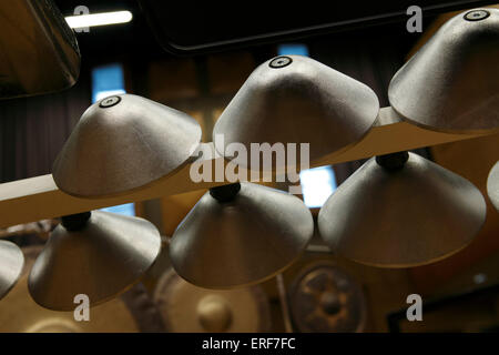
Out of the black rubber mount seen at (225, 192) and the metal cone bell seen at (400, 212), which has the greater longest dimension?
the metal cone bell
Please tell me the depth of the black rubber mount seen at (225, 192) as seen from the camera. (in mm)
approximately 550 mm
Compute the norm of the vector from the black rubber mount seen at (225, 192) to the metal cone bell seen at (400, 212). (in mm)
approximately 124 mm
